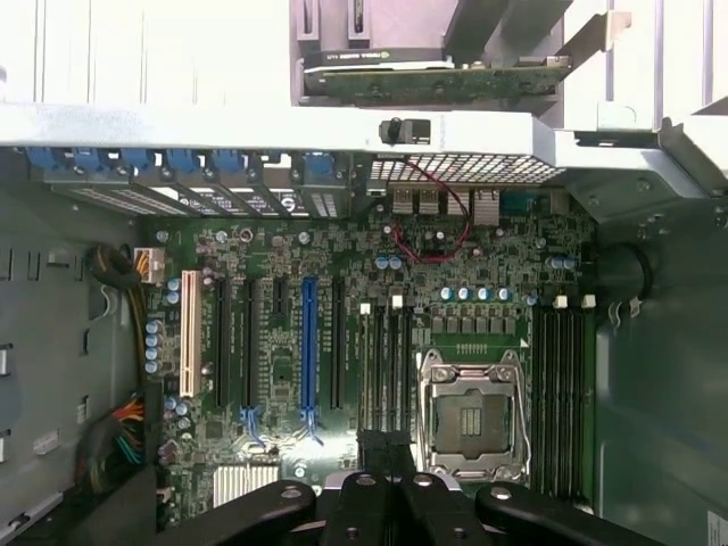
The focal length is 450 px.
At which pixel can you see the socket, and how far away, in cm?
[472, 415], 32.1 cm

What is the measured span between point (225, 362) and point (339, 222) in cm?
12.9

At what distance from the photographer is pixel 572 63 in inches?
10.21

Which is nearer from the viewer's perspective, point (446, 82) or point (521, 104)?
point (446, 82)

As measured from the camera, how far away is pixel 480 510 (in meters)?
0.092

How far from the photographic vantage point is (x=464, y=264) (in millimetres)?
325

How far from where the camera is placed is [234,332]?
1.050 ft

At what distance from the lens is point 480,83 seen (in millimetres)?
276

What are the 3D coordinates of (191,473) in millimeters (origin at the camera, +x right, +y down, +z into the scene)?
(-122, 139, 317)

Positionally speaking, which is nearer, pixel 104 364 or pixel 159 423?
pixel 104 364

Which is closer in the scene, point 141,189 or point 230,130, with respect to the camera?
point 230,130

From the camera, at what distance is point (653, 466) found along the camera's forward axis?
0.870 ft

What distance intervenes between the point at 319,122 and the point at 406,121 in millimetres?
34

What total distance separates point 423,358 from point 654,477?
155 mm

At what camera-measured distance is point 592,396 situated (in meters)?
0.325

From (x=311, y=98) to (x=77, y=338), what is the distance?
20.7 cm

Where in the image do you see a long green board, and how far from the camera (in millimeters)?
(439, 80), 271 millimeters

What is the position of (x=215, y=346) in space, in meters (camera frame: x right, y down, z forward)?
(-0.105, 0.048, 0.318)

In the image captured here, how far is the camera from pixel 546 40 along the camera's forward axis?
0.339 meters
